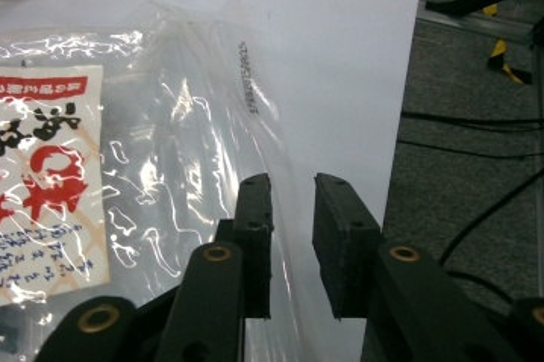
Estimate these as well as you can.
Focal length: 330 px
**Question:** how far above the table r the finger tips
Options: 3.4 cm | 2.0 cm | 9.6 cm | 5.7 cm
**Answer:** 3.4 cm

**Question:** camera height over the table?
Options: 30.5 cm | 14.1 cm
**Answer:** 14.1 cm

